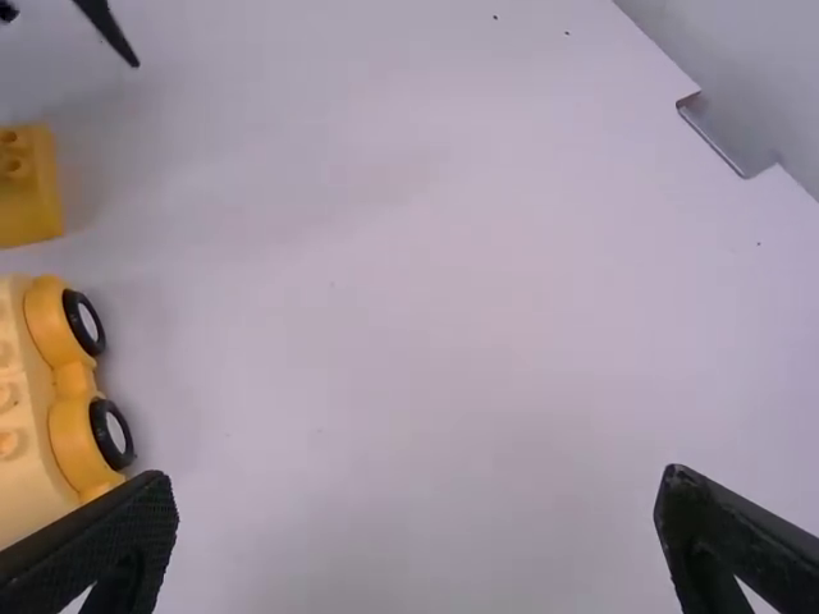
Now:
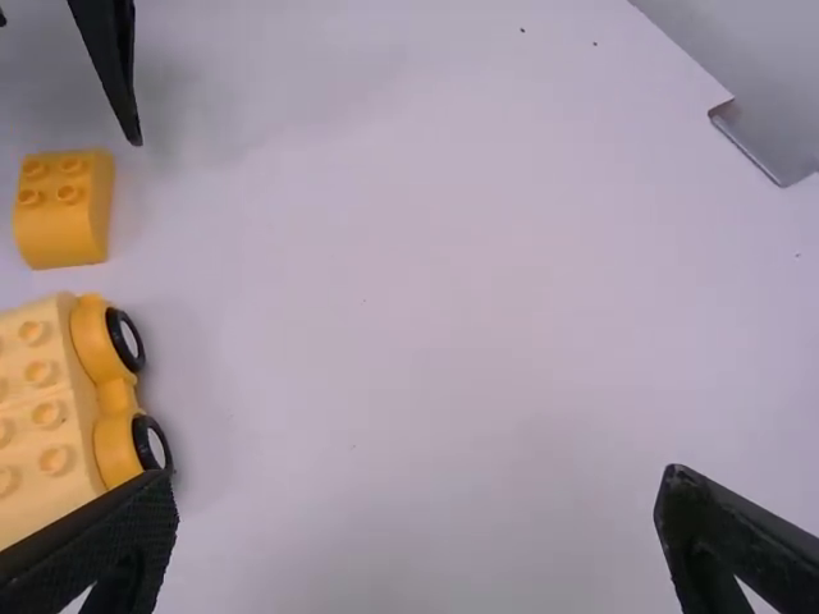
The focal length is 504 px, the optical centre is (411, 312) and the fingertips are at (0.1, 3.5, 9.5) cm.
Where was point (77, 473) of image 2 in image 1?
[29, 458]
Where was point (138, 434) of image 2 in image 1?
[96, 417]
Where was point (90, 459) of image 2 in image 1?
[44, 444]
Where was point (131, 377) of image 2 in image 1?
[89, 361]
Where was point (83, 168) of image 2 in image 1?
[29, 142]
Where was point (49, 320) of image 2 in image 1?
[2, 301]
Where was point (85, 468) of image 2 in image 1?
[38, 453]
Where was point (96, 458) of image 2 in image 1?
[51, 442]
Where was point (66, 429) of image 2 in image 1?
[17, 412]
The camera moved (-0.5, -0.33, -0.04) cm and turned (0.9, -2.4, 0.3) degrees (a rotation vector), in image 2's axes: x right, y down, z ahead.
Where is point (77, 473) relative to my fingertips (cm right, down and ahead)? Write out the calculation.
Match in image 1: (29, 458)
Lens distortion: small
With the camera's turn undone = (29, 458) rotated by (-0.9, 2.4, -0.3) degrees = (60, 464)
Shift in x = 60 − 77 = -17 px
Pixels from centre = 60 − 411 = -351 px
Depth = (focal length × move right − pixels from centre × move ahead) ÷ shift = (504 × (-0.5) − (-351) × (-0.04)) ÷ (-17) = (-252 − 14.04) ÷ (-17) = -266.04 ÷ (-17) = 15.6 cm
Right of the camera ≈ -10.5 cm
Down from the camera ≈ 5.1 cm
From the fingertips = (right, down, depth) − fingertips = (-10.5, 5.1, 15.6) − (0.1, 3.5, 9.5) = (-10.6, 1.6, 6.1) cm
Would the fingertips close on that exact spot? no
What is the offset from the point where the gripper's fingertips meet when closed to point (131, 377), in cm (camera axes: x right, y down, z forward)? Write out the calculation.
Match in image 1: (89, 361)
Lens distortion: small
With the camera's turn undone = (89, 361) rotated by (-0.9, 2.4, -0.3) degrees = (118, 369)
Shift in x = 118 − 131 = -13 px
Pixels from centre = 118 − 411 = -293 px
Depth = (focal length × move right − pixels from centre × move ahead) ÷ shift = (504 × (-0.5) − (-293) × (-0.04)) ÷ (-13) = (-252 − 11.72) ÷ (-13) = -263.72 ÷ (-13) = 20.3 cm
Right of the camera = (x − centre x) × depth ÷ focal length = (131 − 411) × 20.3 ÷ 504 = -11.3 cm
Down from the camera = (y − centre y) × depth ÷ focal length = (377 − 312) × 20.3 ÷ 504 = 2.6 cm
From the fingertips = (right, down, depth) − fingertips = (-11.3, 2.6, 20.3) − (0.1, 3.5, 9.5) = (-11.4, -0.9, 10.8) cm
Would the fingertips close on that exact spot? no
